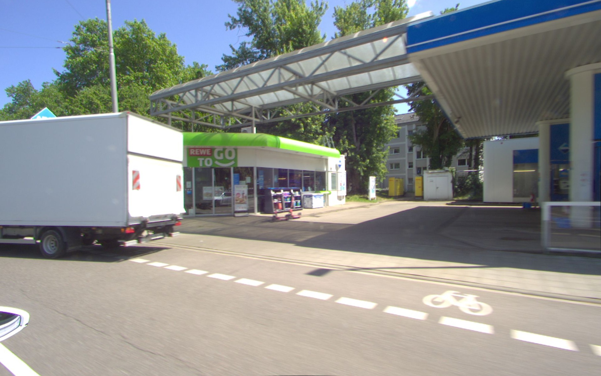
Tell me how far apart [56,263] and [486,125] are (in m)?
19.6

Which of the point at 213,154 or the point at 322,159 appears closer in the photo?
the point at 213,154

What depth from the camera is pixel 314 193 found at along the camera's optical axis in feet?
69.4

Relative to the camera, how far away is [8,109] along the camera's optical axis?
51.3 m

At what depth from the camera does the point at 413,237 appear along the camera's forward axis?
9.24 meters

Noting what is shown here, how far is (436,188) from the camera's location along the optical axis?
28708mm

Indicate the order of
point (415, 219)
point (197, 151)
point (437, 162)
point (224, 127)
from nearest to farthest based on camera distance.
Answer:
point (415, 219) → point (197, 151) → point (224, 127) → point (437, 162)

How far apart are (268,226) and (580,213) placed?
1027 cm

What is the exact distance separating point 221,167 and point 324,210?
6.71m

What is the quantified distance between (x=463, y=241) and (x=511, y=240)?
4.13 ft

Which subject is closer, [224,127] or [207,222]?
[207,222]

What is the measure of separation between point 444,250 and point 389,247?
126cm

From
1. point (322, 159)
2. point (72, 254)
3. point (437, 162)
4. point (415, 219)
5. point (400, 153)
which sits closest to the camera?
point (72, 254)

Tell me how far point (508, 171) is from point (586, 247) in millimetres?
16616

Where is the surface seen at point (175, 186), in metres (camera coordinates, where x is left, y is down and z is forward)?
(3.57, -0.19, 8.73)

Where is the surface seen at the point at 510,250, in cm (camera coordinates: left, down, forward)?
(-496, 129, 729)

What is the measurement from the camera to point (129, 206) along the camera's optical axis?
23.2 ft

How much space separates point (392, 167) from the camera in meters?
58.3

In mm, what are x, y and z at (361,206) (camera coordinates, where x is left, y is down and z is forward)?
(-4491, 926, 22880)

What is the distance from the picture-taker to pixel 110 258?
7.51m

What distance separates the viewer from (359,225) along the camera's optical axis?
40.5ft

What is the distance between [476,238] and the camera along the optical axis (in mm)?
8884

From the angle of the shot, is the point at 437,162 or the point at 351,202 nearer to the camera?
the point at 351,202
